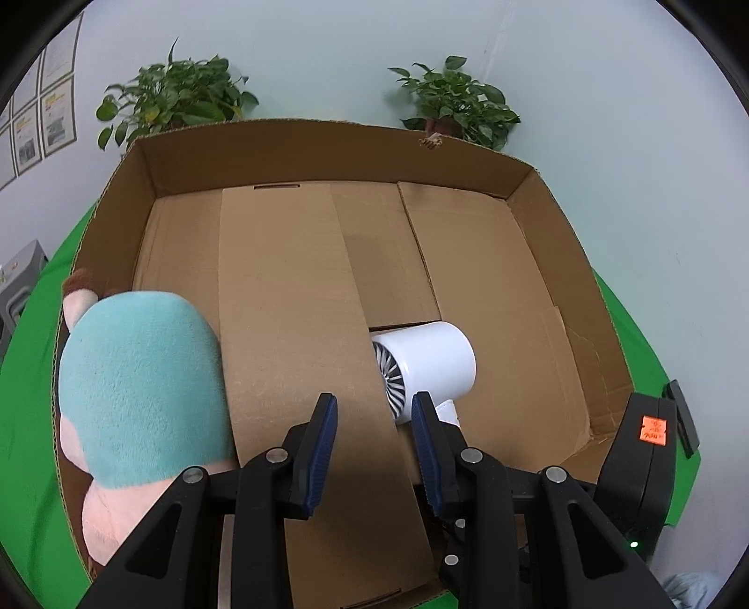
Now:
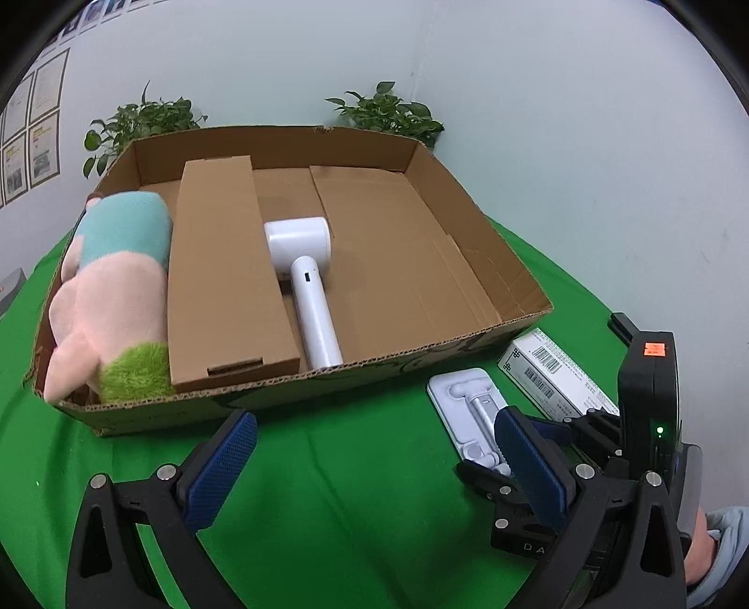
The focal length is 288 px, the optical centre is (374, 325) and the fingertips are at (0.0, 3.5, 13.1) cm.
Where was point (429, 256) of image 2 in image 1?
[539, 344]
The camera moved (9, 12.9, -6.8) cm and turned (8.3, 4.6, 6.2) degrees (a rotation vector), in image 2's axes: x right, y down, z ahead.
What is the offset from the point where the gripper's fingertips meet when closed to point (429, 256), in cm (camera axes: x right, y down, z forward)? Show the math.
Match in image 1: (539, 344)
Lens distortion: significant, but it mostly cancels in the depth
Corrected for the turn = (539, 344) rotated by (-8.3, -4.6, -6.2) degrees = (515, 368)
Parallax in y = 368 − 256 = 112 px
Pixels from centre = 368 − 325 = 43 px
Depth = (focal length × move down − pixels from centre × move ahead) ÷ parallax = (288 × 12.9 − 43 × (-6.8)) ÷ 112 = (3715.2 − (-292.4)) ÷ 112 = 4007.6 ÷ 112 = 35.8 cm
Right of the camera ≈ 7.1 cm
Down from the camera ≈ -8.9 cm
From the fingertips = (right, down, depth) − fingertips = (7.1, -8.9, 35.8) − (0.0, 3.5, 13.1) = (7.1, -12.4, 22.7) cm
Between the fingers? no
